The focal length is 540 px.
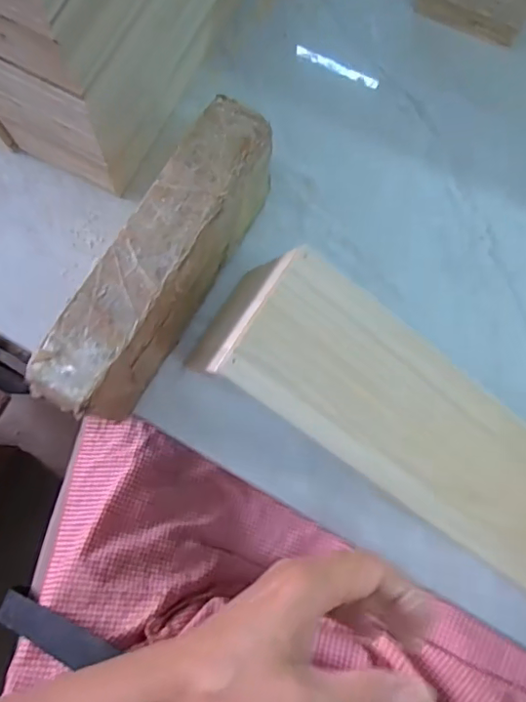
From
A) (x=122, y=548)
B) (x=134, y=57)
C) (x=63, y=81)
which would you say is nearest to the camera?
(x=63, y=81)

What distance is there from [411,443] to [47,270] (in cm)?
29.6

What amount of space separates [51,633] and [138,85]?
413mm

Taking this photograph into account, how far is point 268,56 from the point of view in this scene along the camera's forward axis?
456 millimetres

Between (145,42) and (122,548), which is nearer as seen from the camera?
(145,42)

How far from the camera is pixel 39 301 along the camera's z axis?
412mm

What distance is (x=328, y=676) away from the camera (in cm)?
26.3

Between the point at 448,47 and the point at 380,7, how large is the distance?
0.069m

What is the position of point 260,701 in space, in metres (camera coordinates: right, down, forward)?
(-0.002, 0.164, 0.258)

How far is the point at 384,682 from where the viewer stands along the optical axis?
26.5cm

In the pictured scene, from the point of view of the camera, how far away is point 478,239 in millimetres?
435

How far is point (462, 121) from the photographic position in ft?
1.479

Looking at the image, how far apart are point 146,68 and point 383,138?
0.668 feet

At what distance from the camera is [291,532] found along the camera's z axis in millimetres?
564

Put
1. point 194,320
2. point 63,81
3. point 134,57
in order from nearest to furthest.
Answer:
point 63,81 < point 134,57 < point 194,320

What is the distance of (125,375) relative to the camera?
1.081 feet

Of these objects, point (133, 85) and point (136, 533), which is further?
point (136, 533)

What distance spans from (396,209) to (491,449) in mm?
203

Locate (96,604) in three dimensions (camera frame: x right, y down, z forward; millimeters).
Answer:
(-137, 208, 447)

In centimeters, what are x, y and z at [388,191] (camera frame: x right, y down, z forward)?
(10.2, -13.0, 44.3)

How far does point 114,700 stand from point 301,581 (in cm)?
10.9

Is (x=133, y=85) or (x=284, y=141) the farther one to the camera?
(x=284, y=141)

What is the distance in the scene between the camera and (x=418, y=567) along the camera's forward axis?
385mm
